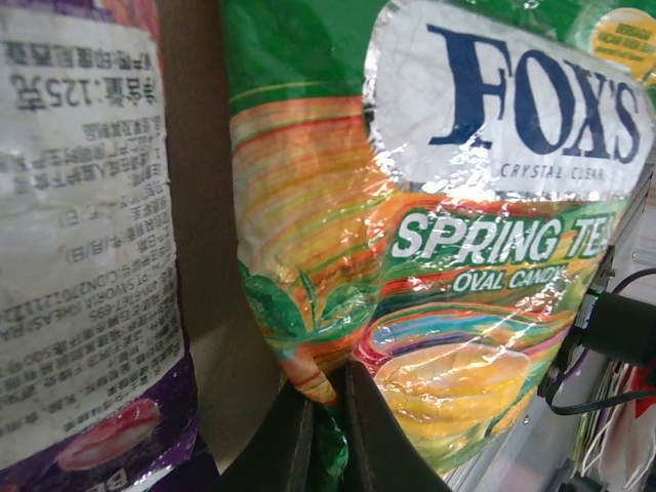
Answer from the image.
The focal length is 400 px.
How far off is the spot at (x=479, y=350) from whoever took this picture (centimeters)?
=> 9.9
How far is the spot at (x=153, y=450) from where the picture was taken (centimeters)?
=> 8.1
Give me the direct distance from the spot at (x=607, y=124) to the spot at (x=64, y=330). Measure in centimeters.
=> 11.0
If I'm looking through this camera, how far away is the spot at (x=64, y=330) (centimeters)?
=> 5.4
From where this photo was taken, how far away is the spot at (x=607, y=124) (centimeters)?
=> 8.7
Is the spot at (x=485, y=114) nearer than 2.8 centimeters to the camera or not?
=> Nope.
